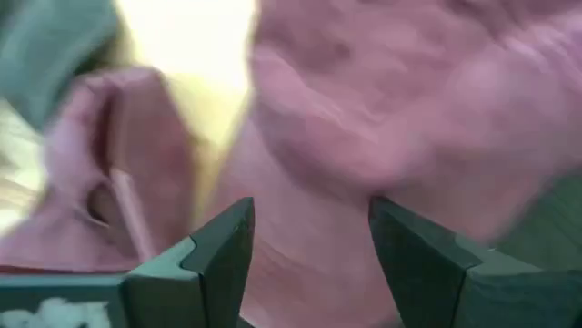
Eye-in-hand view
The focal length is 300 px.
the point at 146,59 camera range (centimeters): 23.6
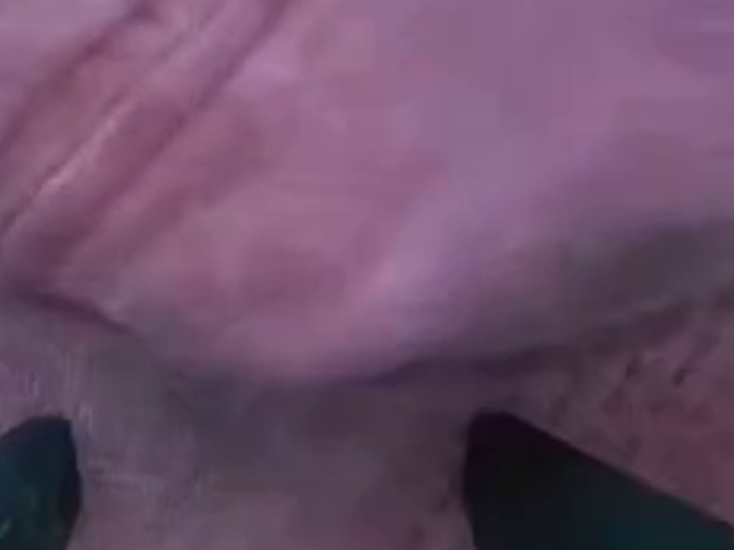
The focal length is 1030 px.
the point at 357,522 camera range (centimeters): 11.6
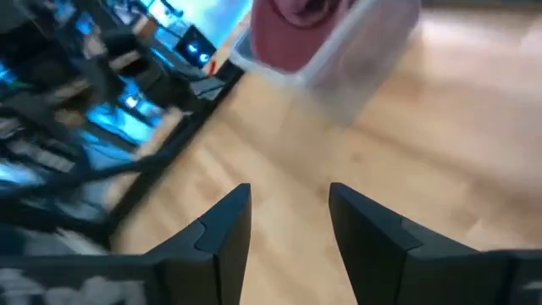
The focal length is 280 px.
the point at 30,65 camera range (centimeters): 26.0
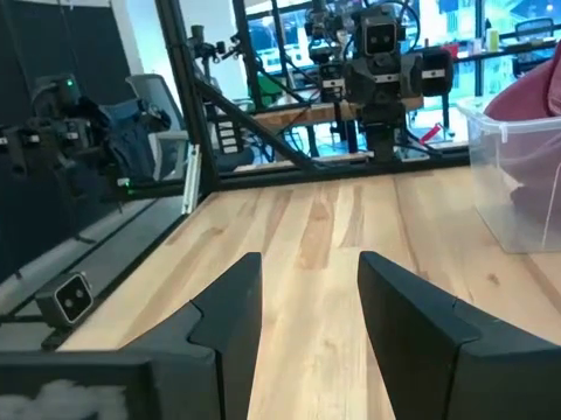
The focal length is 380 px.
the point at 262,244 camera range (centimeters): 54.6
